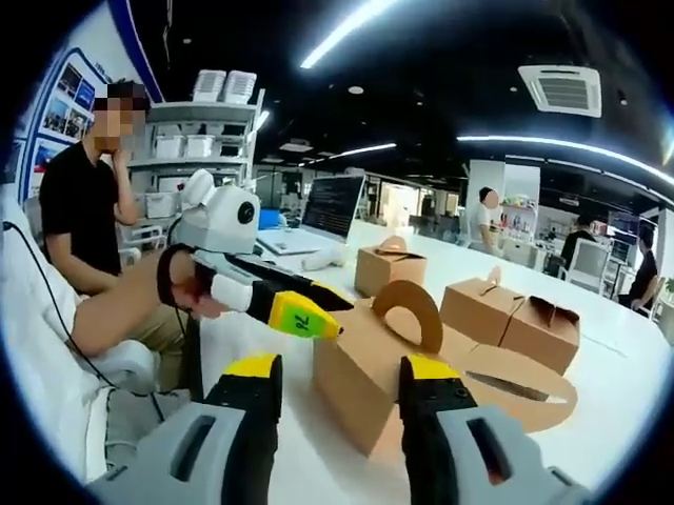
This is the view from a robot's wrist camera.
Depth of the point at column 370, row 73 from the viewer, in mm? 2123 mm
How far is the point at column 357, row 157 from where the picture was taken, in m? 5.331 m
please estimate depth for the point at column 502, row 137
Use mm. 2669 mm
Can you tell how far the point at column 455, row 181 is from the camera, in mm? 4853 mm
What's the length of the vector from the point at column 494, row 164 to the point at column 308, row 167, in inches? 187.1 in
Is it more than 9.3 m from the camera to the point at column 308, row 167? no
